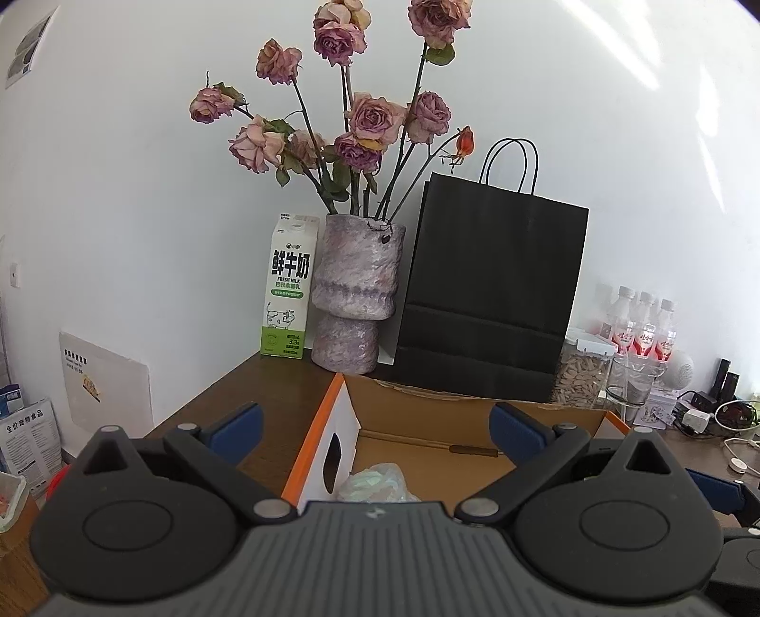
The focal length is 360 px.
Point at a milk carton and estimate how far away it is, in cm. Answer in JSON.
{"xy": [294, 238], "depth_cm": 54.4}
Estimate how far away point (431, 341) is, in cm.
53.1
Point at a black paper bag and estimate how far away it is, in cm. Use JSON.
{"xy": [497, 256], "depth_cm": 50.4}
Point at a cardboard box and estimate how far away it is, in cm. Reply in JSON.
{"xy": [413, 429], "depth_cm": 38.1}
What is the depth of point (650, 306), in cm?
55.3
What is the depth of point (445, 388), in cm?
53.8
